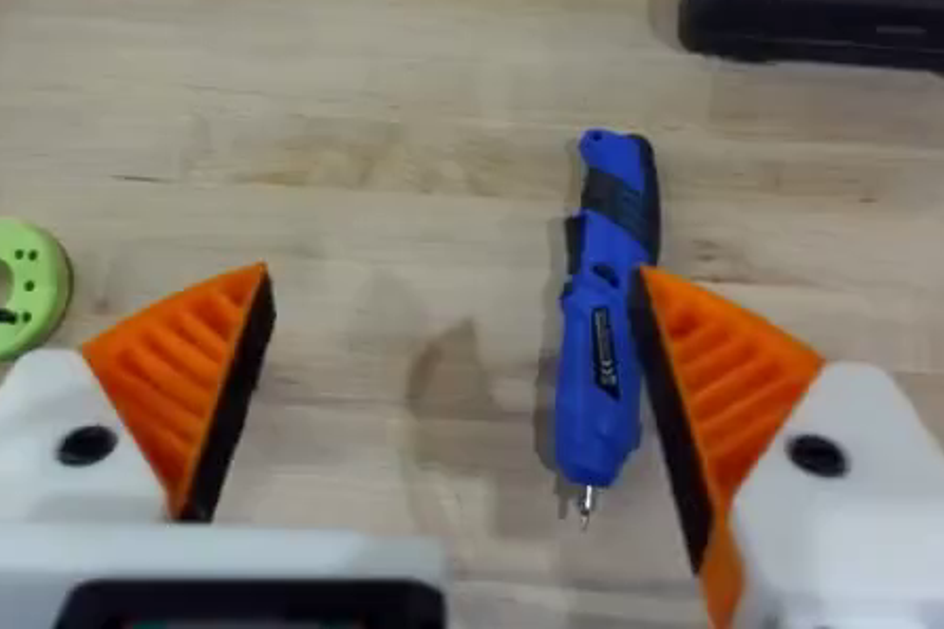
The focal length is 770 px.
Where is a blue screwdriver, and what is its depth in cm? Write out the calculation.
Position in the image: (615, 224)
Opposite edges: (590, 516), (621, 135)
Size in the image = sqrt((621 - 590)^2 + (516 - 135)^2) = 382 px
Physical size: about 21.7 cm
Distance = focal length * physical size / size in the image = 770 * 21.7 / 382 = 43.7 cm
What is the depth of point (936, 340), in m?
0.452
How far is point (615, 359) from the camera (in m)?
0.420
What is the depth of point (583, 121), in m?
0.493
